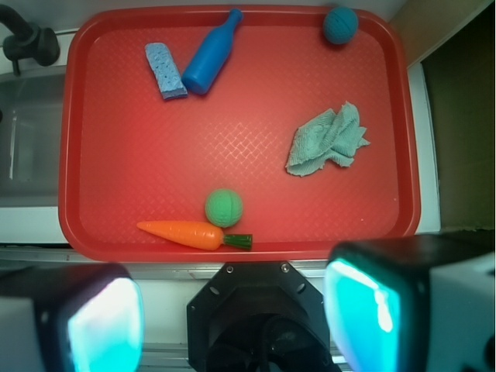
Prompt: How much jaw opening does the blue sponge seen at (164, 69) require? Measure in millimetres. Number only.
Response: 27

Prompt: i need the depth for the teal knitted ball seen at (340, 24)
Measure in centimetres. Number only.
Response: 28.5

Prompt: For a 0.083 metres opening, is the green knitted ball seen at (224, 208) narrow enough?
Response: Yep.

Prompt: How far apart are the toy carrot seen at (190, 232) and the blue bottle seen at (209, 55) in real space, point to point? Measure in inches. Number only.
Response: 7.8

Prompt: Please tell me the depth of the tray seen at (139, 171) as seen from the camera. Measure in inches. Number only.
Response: 11.5

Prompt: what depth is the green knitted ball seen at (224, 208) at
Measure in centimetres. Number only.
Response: 26.6

